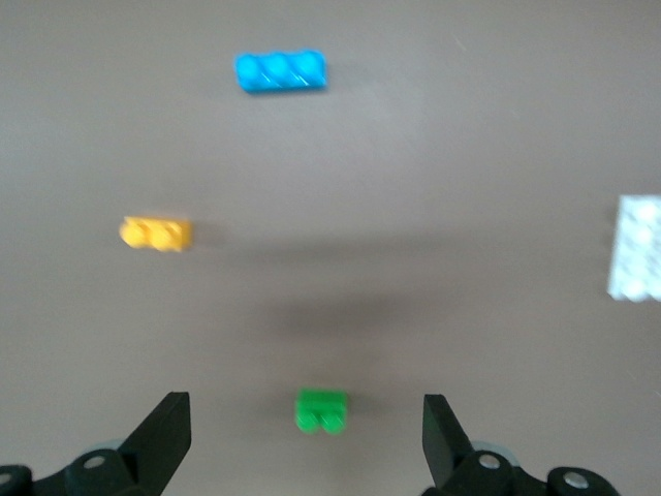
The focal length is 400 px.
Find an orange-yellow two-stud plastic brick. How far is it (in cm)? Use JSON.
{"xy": [163, 235], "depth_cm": 45.6}
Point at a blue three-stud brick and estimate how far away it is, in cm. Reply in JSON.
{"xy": [276, 71], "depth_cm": 41.9}
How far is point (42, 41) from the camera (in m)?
0.465
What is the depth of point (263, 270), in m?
0.518
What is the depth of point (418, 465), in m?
0.572
